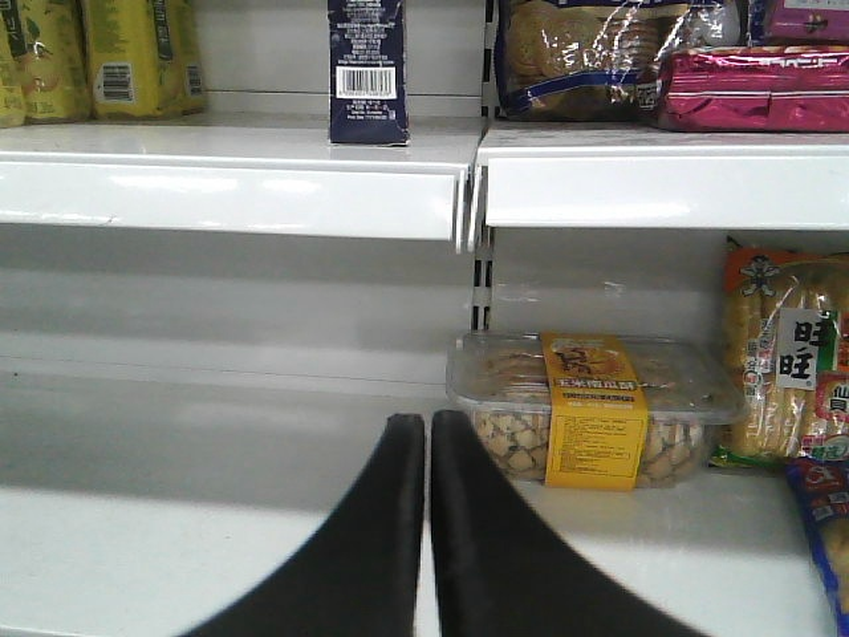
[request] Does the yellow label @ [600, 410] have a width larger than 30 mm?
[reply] yes
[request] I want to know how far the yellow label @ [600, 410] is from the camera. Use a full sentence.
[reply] Measured from the camera, the yellow label @ [600, 410] is 512 mm away.
